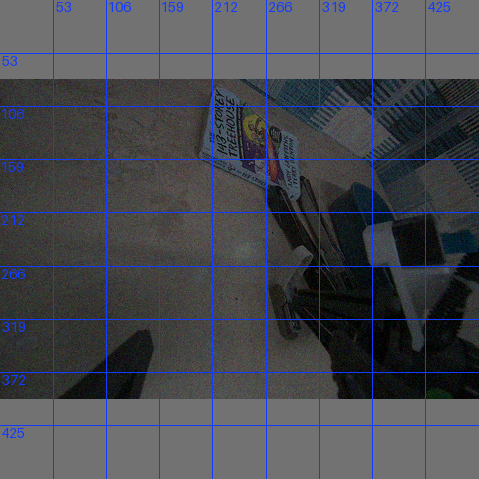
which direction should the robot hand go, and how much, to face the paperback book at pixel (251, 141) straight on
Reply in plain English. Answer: The move is 2.6 cm right and 7.5 cm up.
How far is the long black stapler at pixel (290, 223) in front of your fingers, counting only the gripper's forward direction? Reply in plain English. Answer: Roughly 21.8 cm.
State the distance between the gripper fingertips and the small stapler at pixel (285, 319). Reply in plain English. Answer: The fingertips are 16.3 cm from the small stapler at pixel (285, 319).
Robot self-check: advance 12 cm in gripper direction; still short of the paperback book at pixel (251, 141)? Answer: yes
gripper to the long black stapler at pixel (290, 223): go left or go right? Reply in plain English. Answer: From what I can see, right.
